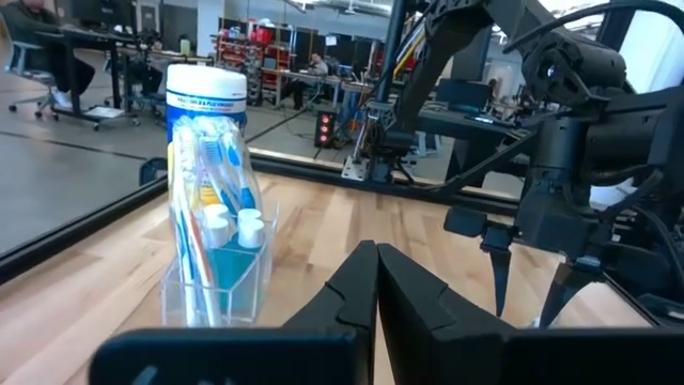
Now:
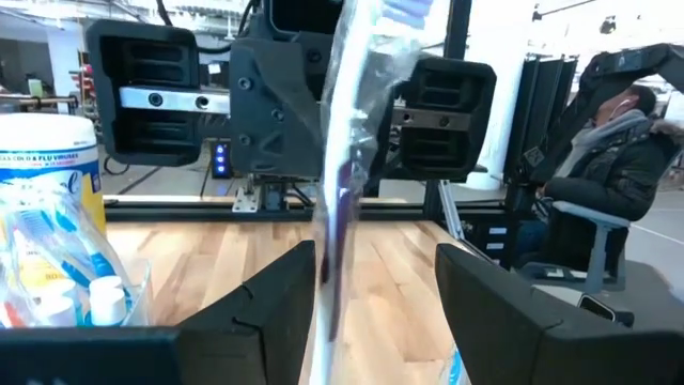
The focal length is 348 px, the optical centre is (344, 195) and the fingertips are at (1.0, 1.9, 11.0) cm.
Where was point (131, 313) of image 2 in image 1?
[266, 243]
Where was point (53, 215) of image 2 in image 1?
[227, 149]
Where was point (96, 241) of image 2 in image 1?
[249, 177]
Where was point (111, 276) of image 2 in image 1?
[253, 209]
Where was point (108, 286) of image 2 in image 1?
[251, 216]
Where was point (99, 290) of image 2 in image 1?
[247, 217]
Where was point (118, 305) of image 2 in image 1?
[258, 233]
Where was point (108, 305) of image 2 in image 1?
[251, 231]
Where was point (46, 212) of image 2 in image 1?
[221, 146]
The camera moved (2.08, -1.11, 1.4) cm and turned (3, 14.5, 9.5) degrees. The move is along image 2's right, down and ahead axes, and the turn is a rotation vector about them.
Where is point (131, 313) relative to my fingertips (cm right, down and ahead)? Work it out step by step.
In image 1: (266, 243)
Lens distortion: small
Corrected for the turn = (266, 243) rotated by (-3, -14.5, -9.5) degrees = (177, 288)
Shift in x = 177 - 131 = 46 px
Pixels from centre = 177 - 344 = -167 px
Depth = (focal length * move right - pixels from centre * move ahead) / shift = (348 * 2.08 - (-167) * 1.4) / 46 = (723.84 - (-233.8)) / 46 = 957.64 / 46 = 20.8 cm
Right of the camera ≈ -12.9 cm
Down from the camera ≈ 7.2 cm
From the fingertips = (right, down, depth) - fingertips = (-12.9, 7.2, 20.8) - (1.0, 1.9, 11.0) = (-13.9, 5.3, 9.8) cm
Between the fingers? no
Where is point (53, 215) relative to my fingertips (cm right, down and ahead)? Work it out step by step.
In image 1: (227, 149)
Lens distortion: small
Corrected for the turn = (227, 149) rotated by (-3, -14.5, -9.5) degrees = (113, 193)
Shift in x = 113 - 53 = 60 px
Pixels from centre = 113 - 344 = -231 px
Depth = (focal length * move right - pixels from centre * move ahead) / shift = (348 * 2.08 - (-231) * 1.4) / 60 = (723.84 - (-323.4)) / 60 = 1047.24 / 60 = 17.5 cm
Right of the camera ≈ -14.9 cm
Down from the camera ≈ 1.0 cm
From the fingertips = (right, down, depth) - fingertips = (-14.9, 1.0, 17.5) - (1.0, 1.9, 11.0) = (-15.9, -0.9, 6.5) cm
Between the fingers? no
